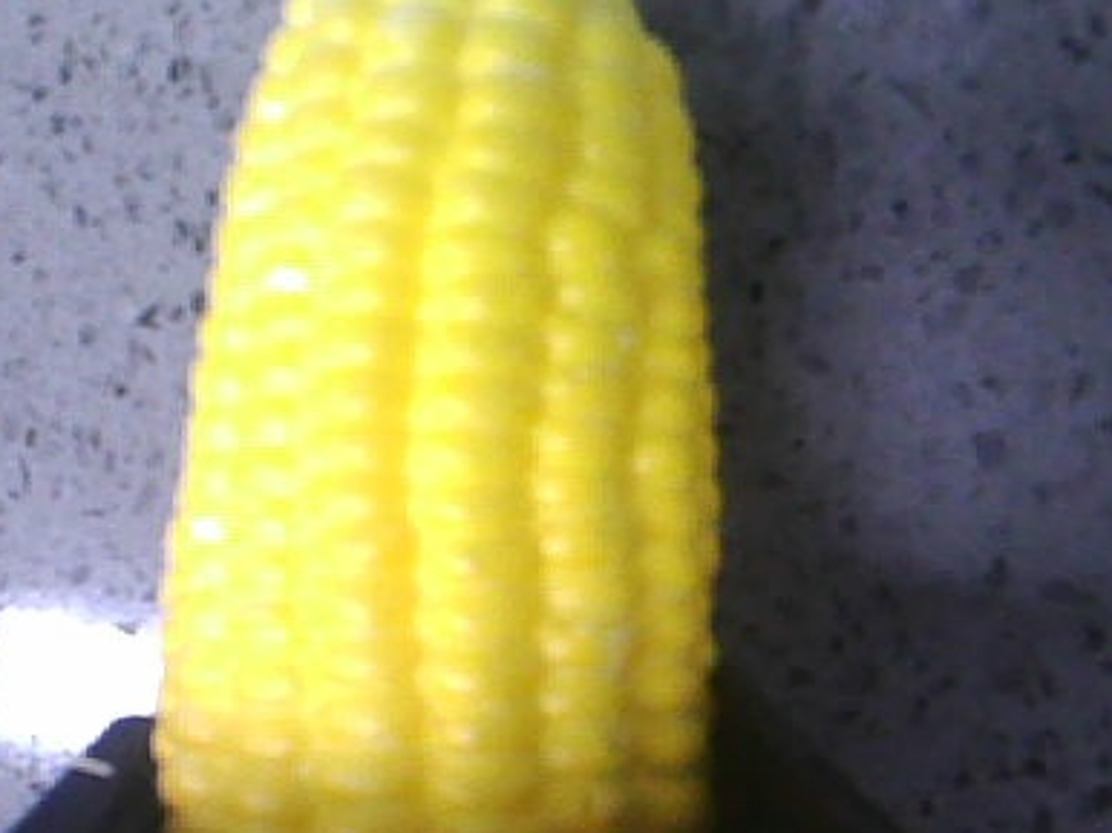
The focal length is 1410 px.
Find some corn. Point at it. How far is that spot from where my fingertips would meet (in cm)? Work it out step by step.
Where the fingertips would meet: at (451, 814), depth ~ 11.7 cm
Corn: at (445, 537), depth ~ 9.4 cm
Ahead = object depth - fingertip depth = 9.4 - 11.7 = -2.3 cm
Right of the fingertips ~ -0.1 cm
Down from the fingertips ~ -2.4 cm
Total distance = sqrt(ahead**2 + right**2 + down**2) = sqrt((-2.3)**2 + (-0.1)**2 + (-2.4)**2) = 3.3 cm
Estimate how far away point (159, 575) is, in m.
0.152
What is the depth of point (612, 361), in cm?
10.0
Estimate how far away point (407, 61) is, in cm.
10.4
